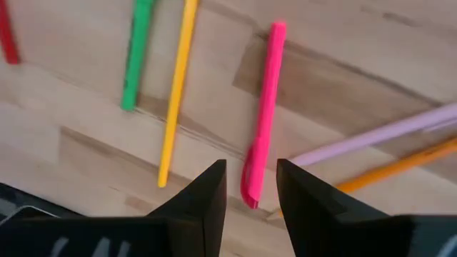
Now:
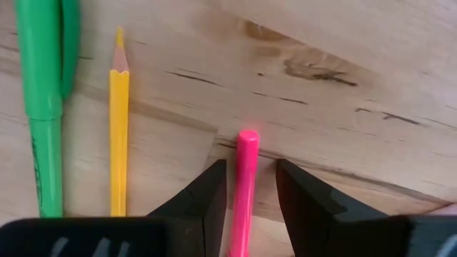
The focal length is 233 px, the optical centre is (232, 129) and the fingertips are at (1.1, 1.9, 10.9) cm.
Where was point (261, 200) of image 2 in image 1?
[284, 89]
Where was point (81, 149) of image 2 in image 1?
[160, 36]
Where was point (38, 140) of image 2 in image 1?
[137, 20]
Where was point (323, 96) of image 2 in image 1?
out of view
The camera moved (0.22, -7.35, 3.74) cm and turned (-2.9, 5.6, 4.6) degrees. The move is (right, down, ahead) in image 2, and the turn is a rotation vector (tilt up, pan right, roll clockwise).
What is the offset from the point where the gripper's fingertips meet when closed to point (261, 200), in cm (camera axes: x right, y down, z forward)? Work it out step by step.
In image 1: (284, 89)
Lens distortion: small
Without the rotation = (284, 89) rotated by (2.9, -5.6, -4.6) degrees = (257, 74)
Shift in y = 74 - 200 = -126 px
Pixels from centre = 74 - 129 = -55 px
Depth = (focal length · move down - pixels from centre · move ahead) / shift = (233 · (-7.35) - (-55) · 3.74) / (-126) = (-1712.55 - (-205.7)) / (-126) = -1506.85 / (-126) = 12.0 cm
Right of the camera = (x - centre x) · depth / focal length = (261 - 232) · 12.0 / 233 = 1.5 cm
Down from the camera = (y - centre y) · depth / focal length = (200 - 129) · 12.0 / 233 = 3.7 cm
From the fingertips = (right, down, depth) - fingertips = (1.5, 3.7, 12.0) - (1.1, 1.9, 10.9) = (0.4, 1.8, 1.1) cm
If I closed now, would that point be between the fingertips? no
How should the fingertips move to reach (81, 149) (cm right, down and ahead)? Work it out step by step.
In image 1: (160, 36)
Lens distortion: small
Without the rotation = (160, 36) rotated by (2.9, -5.6, -4.6) degrees = (124, 26)
Shift in y = 26 - 149 = -123 px
Pixels from centre = 26 - 129 = -103 px
Depth = (focal length · move down - pixels from centre · move ahead) / shift = (233 · (-7.35) - (-103) · 3.74) / (-123) = (-1712.55 - (-385.22)) / (-123) = -1327.33 / (-123) = 10.8 cm
Right of the camera = (x - centre x) · depth / focal length = (81 - 232) · 10.8 / 233 = -7.0 cm
Down from the camera = (y - centre y) · depth / focal length = (149 - 129) · 10.8 / 233 = 0.9 cm
From the fingertips = (right, down, depth) - fingertips = (-7.0, 0.9, 10.8) - (1.1, 1.9, 10.9) = (-8.1, -1.0, -0.1) cm
If I closed now, would that point be between the fingertips? no
